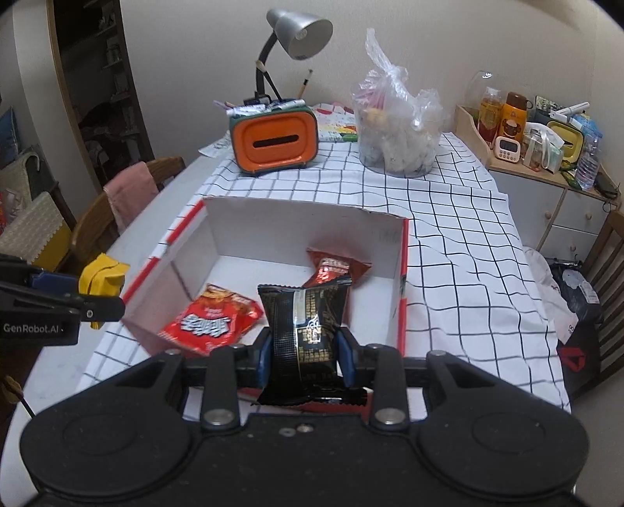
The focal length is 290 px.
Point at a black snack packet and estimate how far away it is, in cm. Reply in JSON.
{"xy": [304, 319], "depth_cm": 13.0}
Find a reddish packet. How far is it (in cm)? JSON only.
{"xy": [219, 316], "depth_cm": 32.8}
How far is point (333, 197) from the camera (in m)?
0.551
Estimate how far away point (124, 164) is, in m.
2.809
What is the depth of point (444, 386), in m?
0.067
